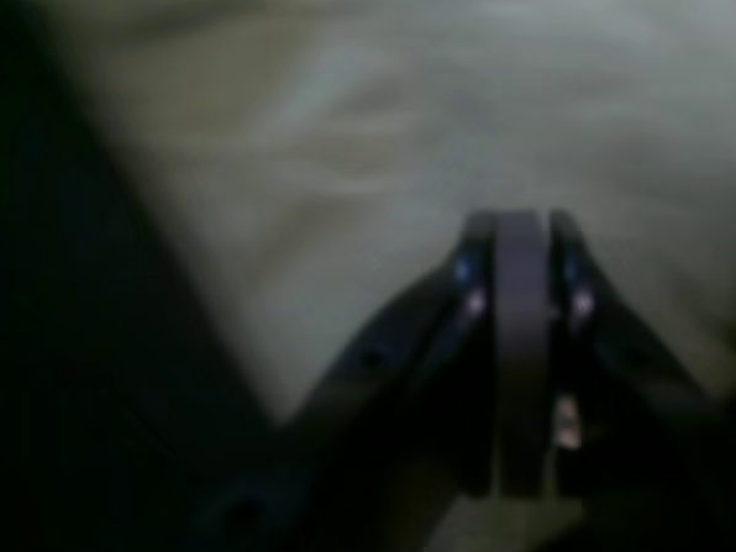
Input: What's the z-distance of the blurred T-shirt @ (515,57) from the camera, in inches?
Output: 7.1 inches.
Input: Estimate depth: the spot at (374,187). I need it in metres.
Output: 0.183 metres.
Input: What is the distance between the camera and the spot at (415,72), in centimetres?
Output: 18.5 centimetres.
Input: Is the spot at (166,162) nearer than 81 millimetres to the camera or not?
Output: Nope.
